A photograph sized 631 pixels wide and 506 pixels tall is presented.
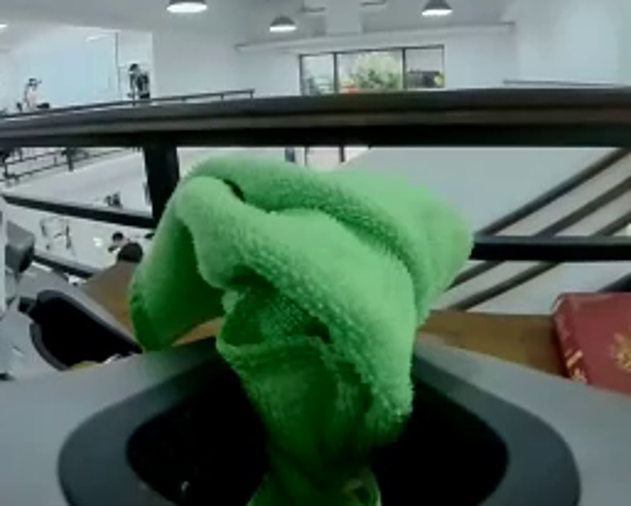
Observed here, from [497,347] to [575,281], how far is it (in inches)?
68.60

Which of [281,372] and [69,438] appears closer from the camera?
[69,438]

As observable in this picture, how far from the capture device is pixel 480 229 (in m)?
1.843

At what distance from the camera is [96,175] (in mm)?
4398

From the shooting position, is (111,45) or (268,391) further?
(111,45)

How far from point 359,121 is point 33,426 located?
0.493m

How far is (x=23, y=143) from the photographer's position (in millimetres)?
799

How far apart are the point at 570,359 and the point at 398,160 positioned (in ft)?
5.685

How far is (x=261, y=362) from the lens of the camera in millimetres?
82

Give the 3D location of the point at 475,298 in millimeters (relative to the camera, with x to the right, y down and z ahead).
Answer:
(857, 271, 1955)

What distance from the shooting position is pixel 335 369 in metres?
0.076

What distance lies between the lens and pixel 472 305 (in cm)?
196.9

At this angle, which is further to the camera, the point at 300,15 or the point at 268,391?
the point at 300,15

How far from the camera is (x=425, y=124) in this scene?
456mm

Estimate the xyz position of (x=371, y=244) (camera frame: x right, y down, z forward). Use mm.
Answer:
(12, -2, 80)

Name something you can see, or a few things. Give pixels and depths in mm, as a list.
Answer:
- cloth (293,278): 69 mm

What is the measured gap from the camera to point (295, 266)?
0.227 ft

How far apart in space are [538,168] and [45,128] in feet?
6.658
